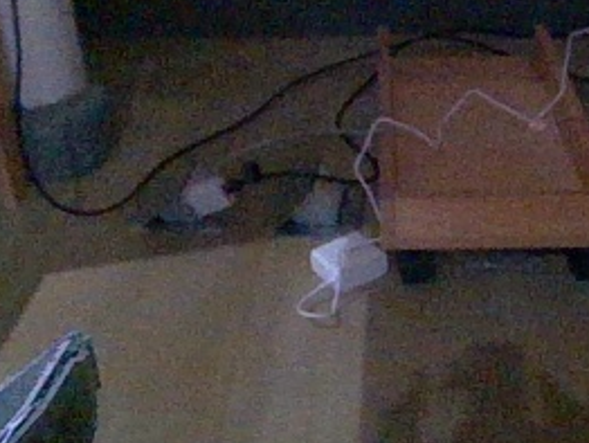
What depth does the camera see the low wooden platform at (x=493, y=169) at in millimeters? About 1030 millimeters from the camera.
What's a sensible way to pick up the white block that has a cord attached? Grip it by its solid body rather than pulling on the thin cord.
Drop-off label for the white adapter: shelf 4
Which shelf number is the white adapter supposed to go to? It should go to shelf 4.
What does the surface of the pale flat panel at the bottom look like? It looks plain and light tan, with no bold pattern on it.
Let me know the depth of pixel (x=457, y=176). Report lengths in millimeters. Maybe 1023 millimeters.
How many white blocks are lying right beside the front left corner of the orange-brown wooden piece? There is one white block there.
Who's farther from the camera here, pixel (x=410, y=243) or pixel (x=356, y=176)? Pixel (x=356, y=176) is the farther one.
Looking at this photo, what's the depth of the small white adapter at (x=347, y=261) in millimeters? About 962 millimeters from the camera.
